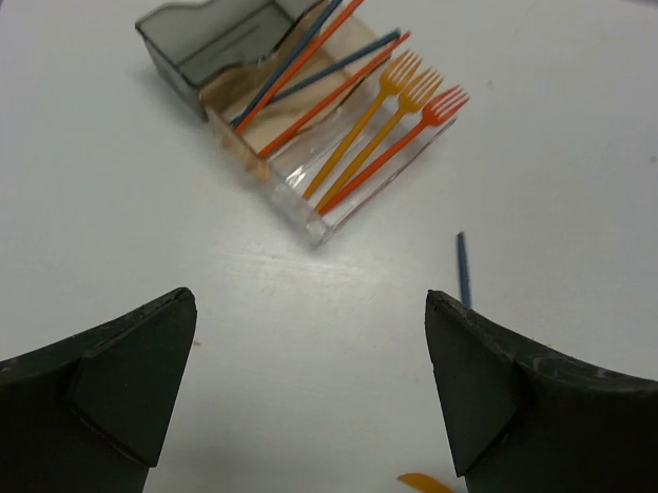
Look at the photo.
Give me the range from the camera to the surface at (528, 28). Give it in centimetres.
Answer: 48.7
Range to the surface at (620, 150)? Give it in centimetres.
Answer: 46.8
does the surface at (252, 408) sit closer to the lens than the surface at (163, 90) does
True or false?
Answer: True.
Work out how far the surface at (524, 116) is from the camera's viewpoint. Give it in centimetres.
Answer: 45.8
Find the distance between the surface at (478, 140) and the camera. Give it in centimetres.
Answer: 44.2
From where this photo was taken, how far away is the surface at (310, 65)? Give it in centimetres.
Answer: 42.8
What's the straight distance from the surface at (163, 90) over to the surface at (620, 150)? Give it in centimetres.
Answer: 49.6
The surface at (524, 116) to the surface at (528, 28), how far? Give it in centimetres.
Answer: 11.7
